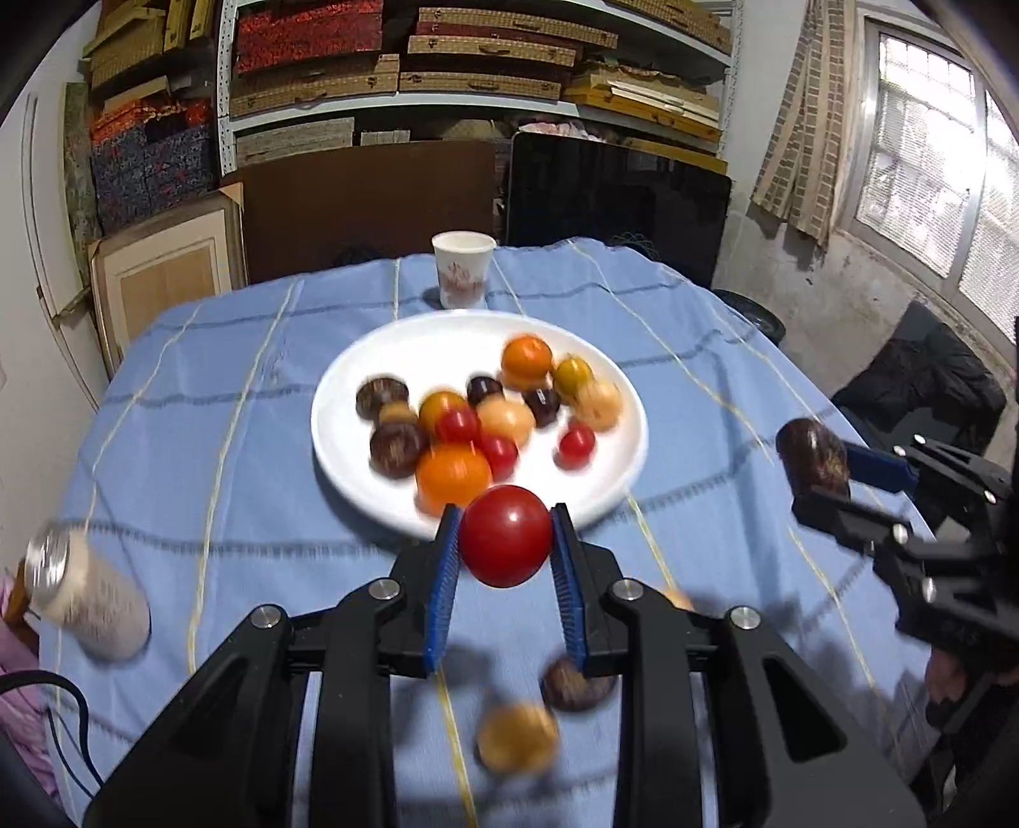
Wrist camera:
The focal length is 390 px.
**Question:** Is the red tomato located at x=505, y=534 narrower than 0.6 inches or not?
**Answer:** no

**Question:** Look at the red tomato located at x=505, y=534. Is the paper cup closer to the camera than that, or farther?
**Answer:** farther

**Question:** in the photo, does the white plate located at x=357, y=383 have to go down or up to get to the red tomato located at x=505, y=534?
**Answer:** down

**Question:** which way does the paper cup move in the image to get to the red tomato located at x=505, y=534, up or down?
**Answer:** down

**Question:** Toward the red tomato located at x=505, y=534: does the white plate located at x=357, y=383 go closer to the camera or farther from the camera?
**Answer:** closer

